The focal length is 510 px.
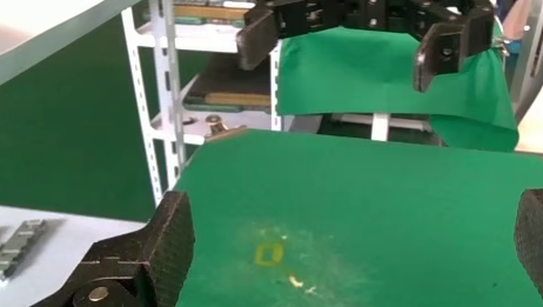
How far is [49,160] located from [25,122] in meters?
0.36

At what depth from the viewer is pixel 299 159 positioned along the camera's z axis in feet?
2.51

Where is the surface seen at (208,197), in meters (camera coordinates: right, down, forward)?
(-0.082, 0.059, 0.693)

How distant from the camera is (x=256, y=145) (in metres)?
0.80

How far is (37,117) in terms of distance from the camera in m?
2.48

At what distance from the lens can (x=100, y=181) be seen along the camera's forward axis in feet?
6.84

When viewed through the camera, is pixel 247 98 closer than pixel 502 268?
No

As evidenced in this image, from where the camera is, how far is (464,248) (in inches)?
23.88

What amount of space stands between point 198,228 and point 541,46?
57.65 inches

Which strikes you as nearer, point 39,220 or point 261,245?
point 261,245

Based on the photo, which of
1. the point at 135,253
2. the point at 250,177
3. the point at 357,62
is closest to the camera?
the point at 135,253

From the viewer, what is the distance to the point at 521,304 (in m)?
0.54

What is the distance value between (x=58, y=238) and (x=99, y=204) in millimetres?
1247

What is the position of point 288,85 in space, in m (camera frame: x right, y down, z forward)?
(0.049, -0.181, 1.382)

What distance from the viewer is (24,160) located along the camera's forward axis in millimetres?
2208

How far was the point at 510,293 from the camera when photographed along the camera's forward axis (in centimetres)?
54.8

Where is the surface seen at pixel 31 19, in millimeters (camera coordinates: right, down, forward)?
(-213, -119, 481)

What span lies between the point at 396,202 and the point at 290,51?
763 mm

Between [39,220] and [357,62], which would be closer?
[39,220]

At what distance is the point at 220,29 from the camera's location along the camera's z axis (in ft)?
5.54

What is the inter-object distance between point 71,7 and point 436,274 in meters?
0.47

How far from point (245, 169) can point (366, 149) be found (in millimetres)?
190

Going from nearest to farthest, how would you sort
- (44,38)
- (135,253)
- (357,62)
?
(135,253)
(44,38)
(357,62)
